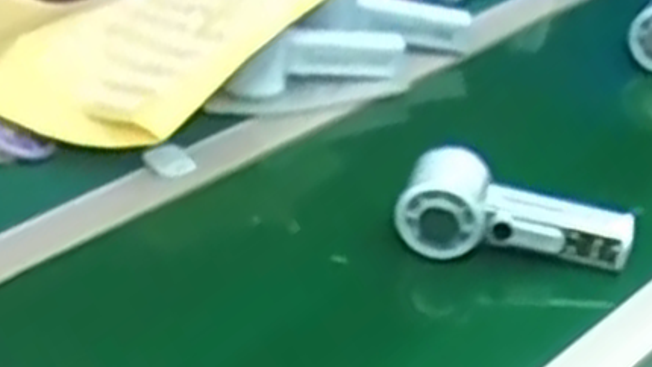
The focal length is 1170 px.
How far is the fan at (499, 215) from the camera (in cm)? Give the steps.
Edges: (406, 183), (622, 270)
Real span ~ 15.2 cm
Span in pixels = sqrt((622 - 406)**2 + (270 - 183)**2) = 233 px
Depth = focal length * real span / span in pixels = 1170 * 15.2 / 233 = 76.3 cm
